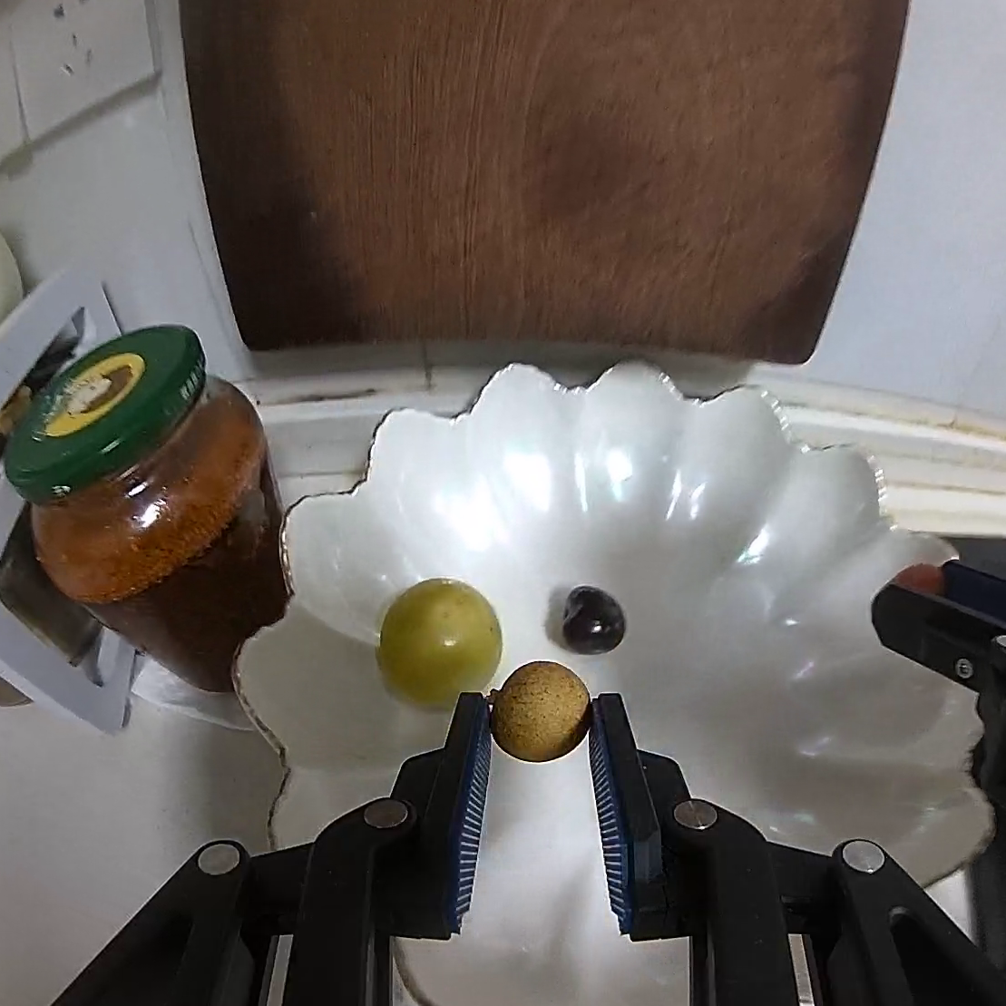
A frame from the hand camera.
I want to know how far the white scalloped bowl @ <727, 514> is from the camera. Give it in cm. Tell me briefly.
Looking through the camera, the white scalloped bowl @ <727, 514> is about 27.5 centimeters away.

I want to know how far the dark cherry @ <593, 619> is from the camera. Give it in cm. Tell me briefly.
Looking through the camera, the dark cherry @ <593, 619> is about 22.6 centimeters away.

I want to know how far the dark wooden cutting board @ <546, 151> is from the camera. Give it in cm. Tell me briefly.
Looking through the camera, the dark wooden cutting board @ <546, 151> is about 16.2 centimeters away.

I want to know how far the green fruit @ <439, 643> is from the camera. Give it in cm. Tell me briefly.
Looking through the camera, the green fruit @ <439, 643> is about 19.7 centimeters away.

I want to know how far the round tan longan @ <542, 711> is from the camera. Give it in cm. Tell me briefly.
Looking through the camera, the round tan longan @ <542, 711> is about 11.5 centimeters away.

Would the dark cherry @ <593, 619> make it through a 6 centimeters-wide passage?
yep

